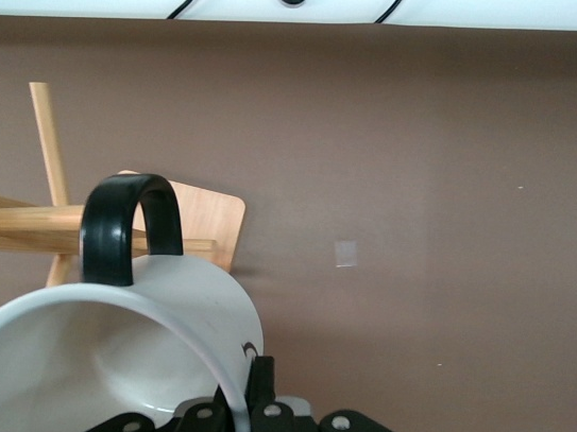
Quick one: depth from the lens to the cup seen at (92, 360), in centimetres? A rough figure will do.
Looks like 16 cm.
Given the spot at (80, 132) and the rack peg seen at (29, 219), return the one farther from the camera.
The spot at (80, 132) is further.
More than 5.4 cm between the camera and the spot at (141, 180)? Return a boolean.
True
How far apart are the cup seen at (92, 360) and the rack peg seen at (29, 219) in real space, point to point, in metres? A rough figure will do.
I get 0.06 m.
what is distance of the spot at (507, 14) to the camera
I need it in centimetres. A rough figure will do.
Around 52 cm.
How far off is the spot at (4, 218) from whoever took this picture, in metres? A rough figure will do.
0.17 m.
